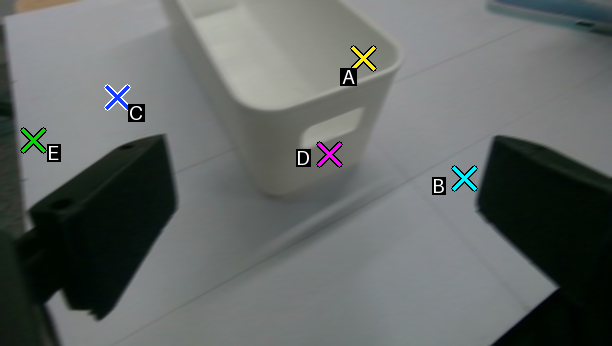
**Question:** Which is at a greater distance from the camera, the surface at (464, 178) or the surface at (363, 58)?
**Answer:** The surface at (464, 178).

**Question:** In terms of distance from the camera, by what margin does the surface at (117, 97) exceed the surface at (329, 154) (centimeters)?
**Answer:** 7.5cm.

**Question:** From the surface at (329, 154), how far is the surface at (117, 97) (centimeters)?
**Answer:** 20.8cm.

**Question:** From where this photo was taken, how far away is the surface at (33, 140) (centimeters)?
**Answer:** 25.1cm.

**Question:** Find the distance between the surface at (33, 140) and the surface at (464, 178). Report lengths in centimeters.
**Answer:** 34.3cm.

